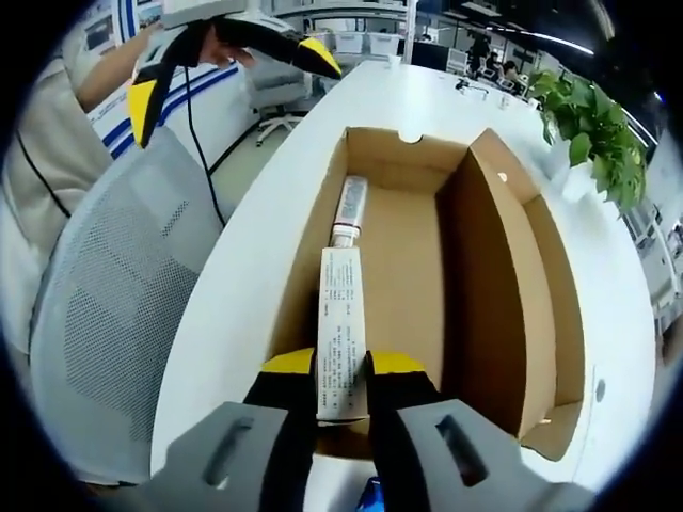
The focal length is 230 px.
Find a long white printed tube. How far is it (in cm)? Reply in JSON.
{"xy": [342, 309], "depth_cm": 13.3}
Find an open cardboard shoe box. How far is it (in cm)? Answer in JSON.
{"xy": [512, 299], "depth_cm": 12.4}
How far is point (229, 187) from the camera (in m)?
1.490
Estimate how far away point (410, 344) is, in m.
0.185
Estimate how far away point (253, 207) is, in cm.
28.5
